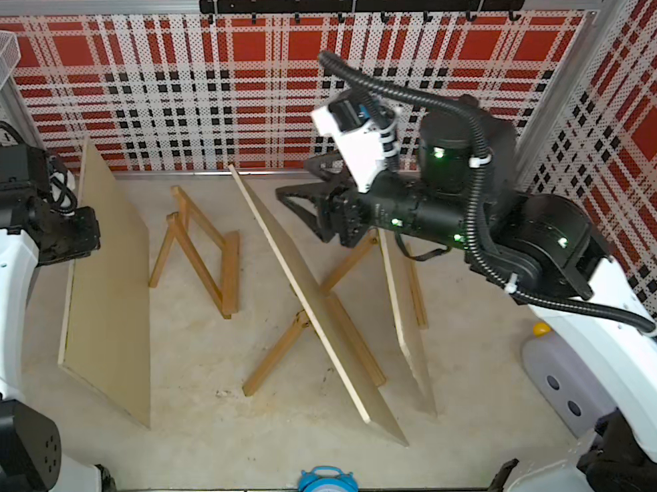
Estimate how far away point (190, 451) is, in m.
0.83
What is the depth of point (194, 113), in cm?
114.5
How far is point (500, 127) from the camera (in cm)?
37.3
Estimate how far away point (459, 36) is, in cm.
99.4
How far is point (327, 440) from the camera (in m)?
0.83
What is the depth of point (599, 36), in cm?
94.3
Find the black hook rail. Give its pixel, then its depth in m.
(475, 5), 0.903 m
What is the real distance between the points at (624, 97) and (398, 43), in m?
0.42
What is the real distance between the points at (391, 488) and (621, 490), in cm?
41.5
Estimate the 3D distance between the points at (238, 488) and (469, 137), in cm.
67.9
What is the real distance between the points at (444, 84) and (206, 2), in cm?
55.4
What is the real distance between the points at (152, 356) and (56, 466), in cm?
45.3
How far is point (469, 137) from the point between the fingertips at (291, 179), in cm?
22.2
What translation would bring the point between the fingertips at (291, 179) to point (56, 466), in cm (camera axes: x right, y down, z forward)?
-23.4, 28.7, -7.6
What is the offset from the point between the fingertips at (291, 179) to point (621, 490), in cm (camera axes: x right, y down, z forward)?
29.2, 29.1, -11.2
